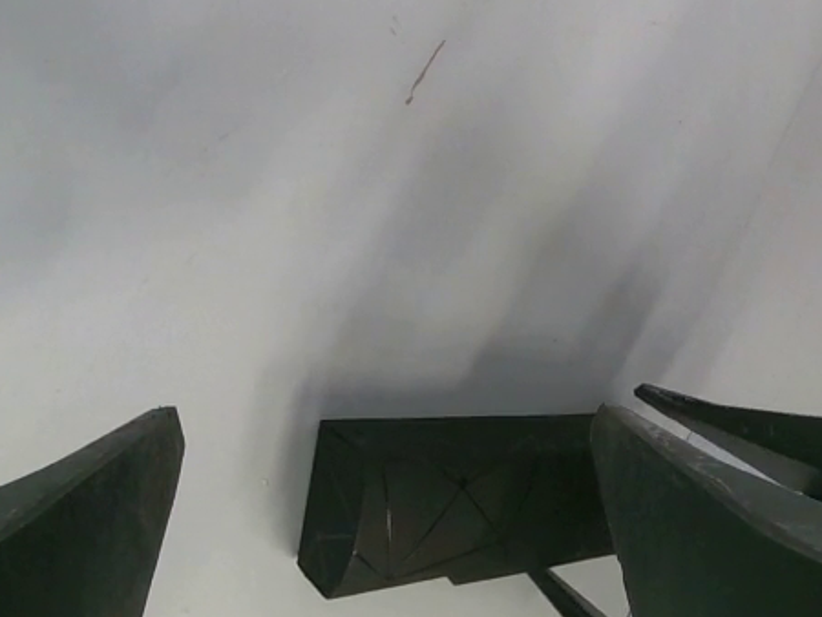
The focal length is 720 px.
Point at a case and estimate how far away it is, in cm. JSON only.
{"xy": [439, 499], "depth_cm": 23.7}
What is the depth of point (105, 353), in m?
0.193
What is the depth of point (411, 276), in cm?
24.6
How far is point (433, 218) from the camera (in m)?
0.245
